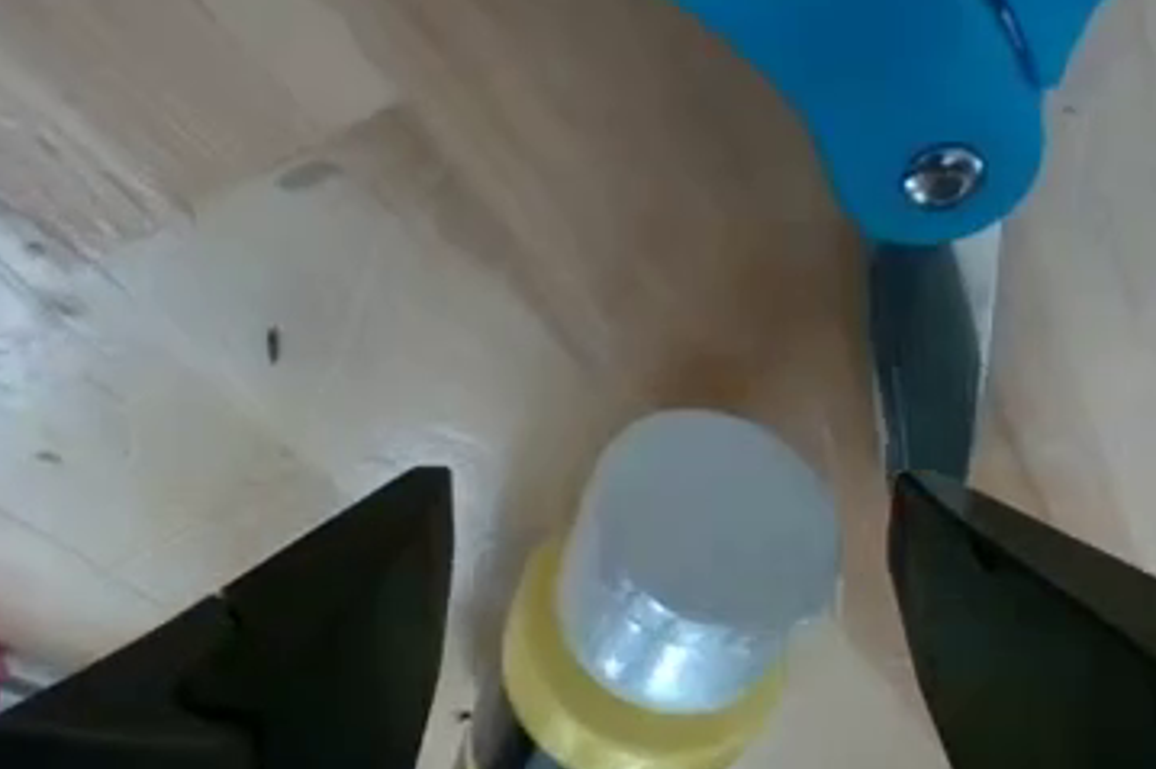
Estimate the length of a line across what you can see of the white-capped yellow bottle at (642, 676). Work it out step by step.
Real size ≈ 3.1 cm
Opposite edges: (512, 609), (752, 732)
Size in the image = √((752 - 512)² + (732 - 609)²) = 270 px
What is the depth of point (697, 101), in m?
0.090
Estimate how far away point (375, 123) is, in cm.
9.3
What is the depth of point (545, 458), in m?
0.129
